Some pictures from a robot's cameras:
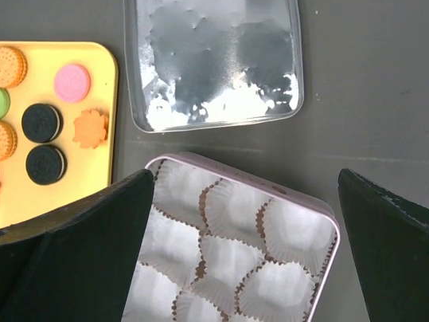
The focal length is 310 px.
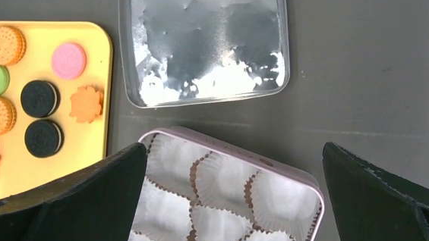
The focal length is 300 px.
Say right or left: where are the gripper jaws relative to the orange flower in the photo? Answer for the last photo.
right
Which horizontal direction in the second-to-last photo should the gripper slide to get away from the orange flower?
right
